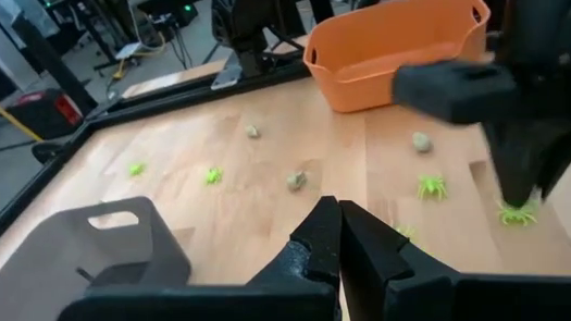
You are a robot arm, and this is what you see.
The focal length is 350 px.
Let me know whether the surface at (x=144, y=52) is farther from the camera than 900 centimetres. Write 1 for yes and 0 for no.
0
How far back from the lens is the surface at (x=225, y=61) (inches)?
28.7 inches.
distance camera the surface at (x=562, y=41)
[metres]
0.162 metres.
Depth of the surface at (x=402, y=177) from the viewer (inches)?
13.2 inches.
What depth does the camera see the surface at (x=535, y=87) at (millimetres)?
167 millimetres.
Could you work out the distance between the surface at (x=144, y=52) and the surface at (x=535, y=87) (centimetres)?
435.1 centimetres.
